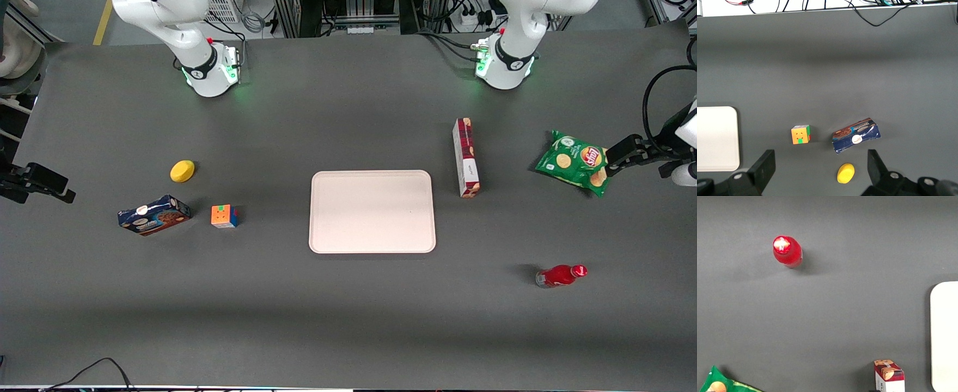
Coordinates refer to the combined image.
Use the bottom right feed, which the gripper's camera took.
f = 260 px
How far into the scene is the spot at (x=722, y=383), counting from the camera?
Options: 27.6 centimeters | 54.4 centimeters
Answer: 54.4 centimeters
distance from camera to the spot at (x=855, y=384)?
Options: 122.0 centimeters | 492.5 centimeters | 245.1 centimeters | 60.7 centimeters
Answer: 60.7 centimeters
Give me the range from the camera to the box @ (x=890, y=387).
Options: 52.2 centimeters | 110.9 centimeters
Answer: 52.2 centimeters
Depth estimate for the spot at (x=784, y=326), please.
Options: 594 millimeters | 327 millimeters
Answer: 594 millimeters
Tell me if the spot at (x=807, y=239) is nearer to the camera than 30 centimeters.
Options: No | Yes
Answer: No
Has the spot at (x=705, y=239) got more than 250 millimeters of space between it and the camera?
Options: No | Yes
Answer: Yes
